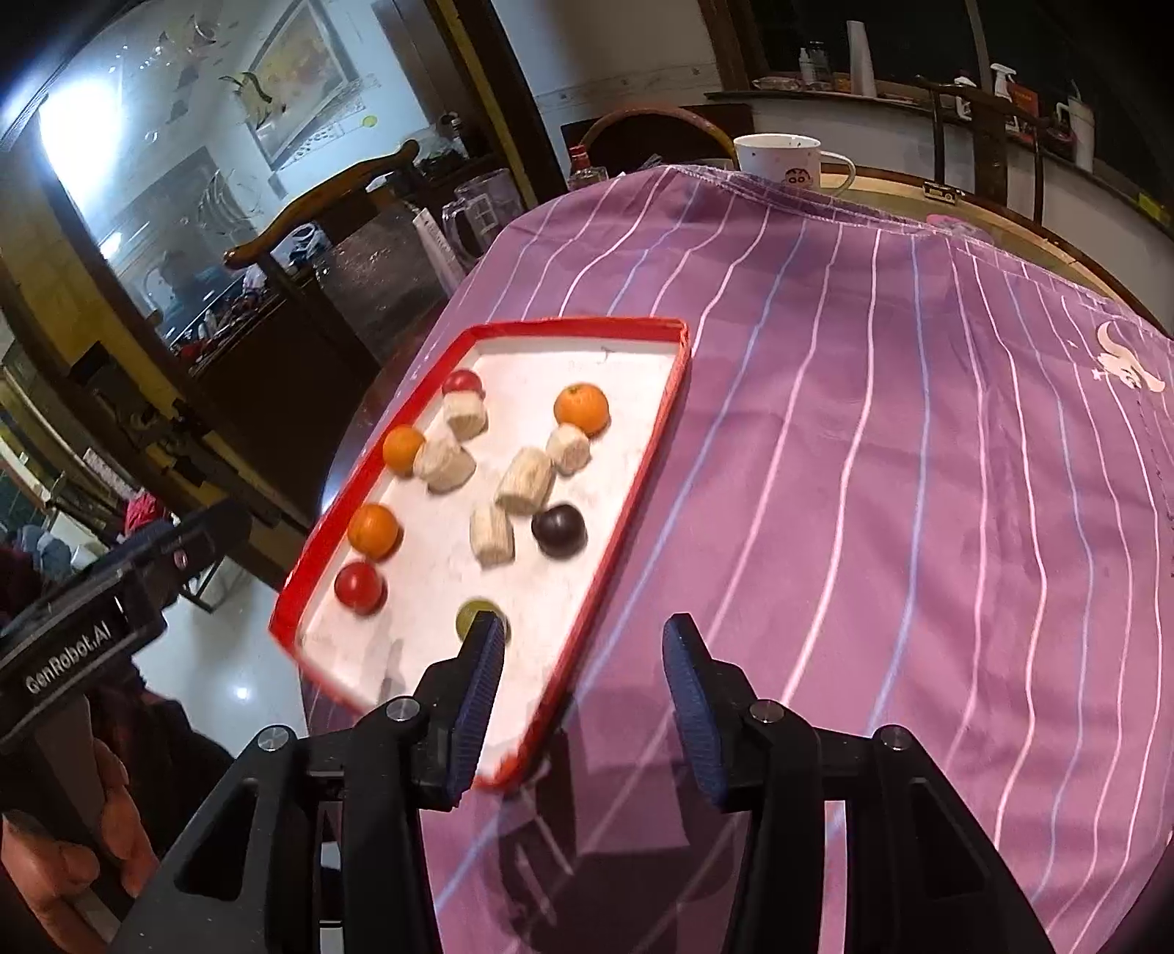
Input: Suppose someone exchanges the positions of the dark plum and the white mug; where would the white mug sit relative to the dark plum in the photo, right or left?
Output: left
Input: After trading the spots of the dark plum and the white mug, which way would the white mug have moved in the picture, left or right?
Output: left
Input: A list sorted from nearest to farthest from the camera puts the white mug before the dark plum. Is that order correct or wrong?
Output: wrong
